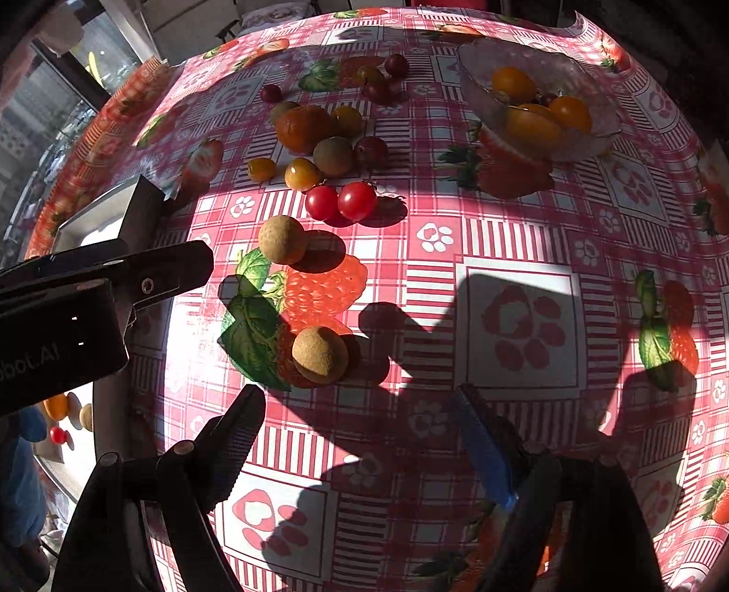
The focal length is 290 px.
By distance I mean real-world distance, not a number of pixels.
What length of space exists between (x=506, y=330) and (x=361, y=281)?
0.079 m

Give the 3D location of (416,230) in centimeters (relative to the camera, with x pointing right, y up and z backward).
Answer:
(2.9, 3.6, -15.7)

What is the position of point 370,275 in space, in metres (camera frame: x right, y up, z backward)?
(0.003, 0.011, -0.153)

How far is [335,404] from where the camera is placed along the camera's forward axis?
135 mm

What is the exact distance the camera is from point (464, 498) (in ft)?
0.363

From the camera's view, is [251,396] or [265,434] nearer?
[251,396]

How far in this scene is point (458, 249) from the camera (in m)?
0.150

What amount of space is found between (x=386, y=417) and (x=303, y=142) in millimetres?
174

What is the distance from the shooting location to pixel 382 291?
14.9 cm

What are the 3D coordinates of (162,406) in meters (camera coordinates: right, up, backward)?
(-0.136, -0.073, -0.149)

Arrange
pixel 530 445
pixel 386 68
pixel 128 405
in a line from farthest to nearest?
1. pixel 386 68
2. pixel 128 405
3. pixel 530 445

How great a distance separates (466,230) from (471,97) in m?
0.098

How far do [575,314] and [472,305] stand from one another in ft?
0.205

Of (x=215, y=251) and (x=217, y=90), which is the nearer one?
(x=215, y=251)

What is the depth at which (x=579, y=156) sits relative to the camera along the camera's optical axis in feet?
0.432

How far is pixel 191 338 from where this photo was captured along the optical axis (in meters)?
0.160

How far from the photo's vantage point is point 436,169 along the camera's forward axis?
168mm

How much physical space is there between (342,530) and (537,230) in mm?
198

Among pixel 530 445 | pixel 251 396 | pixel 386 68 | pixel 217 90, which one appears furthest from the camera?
pixel 217 90

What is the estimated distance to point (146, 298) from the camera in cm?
7.8

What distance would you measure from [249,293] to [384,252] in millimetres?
82

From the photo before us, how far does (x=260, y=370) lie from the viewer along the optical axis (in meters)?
0.147
